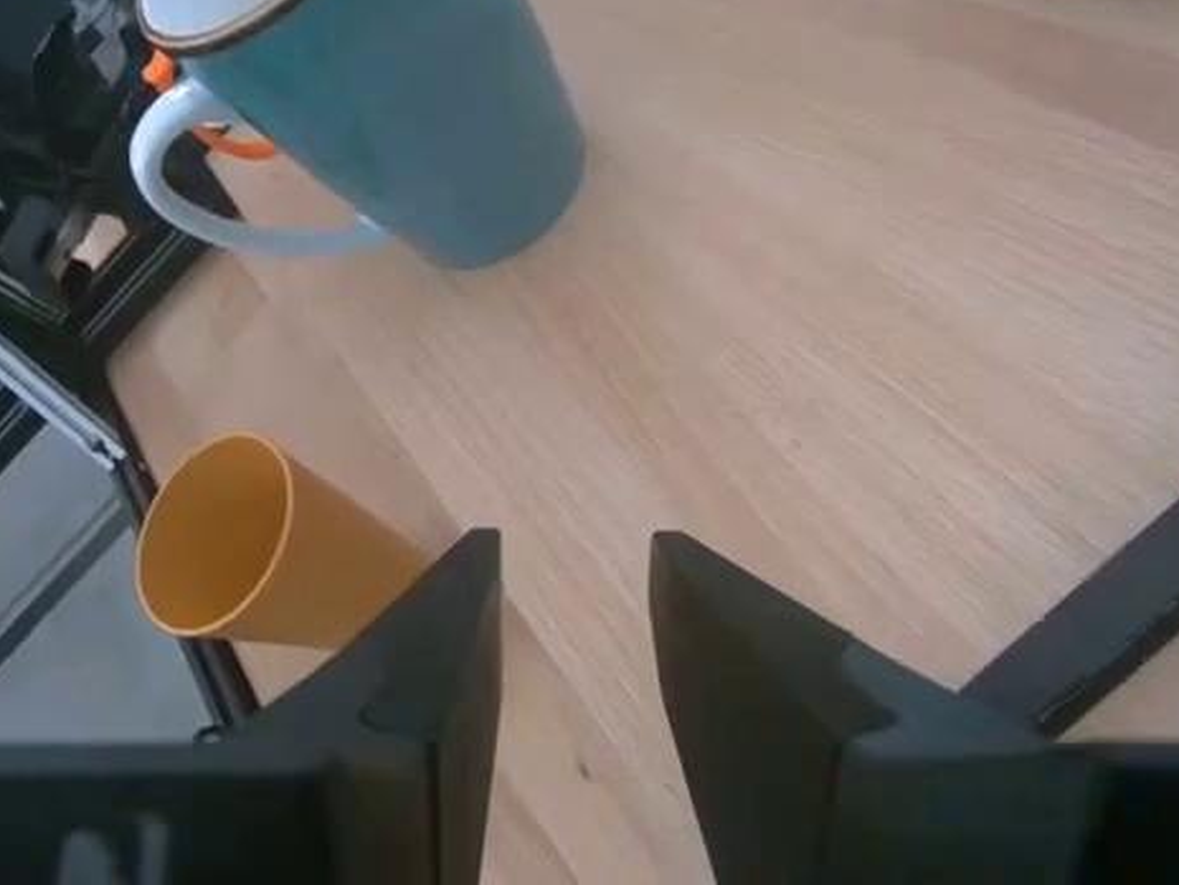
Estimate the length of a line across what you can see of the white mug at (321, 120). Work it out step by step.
Real size: about 13.4 cm
Edge pixels: (140, 120), (576, 120)
Apparent size = 576 - 140 = 436 px
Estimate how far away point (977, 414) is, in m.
0.197
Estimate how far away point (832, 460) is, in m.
0.210
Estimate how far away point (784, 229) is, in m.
0.242
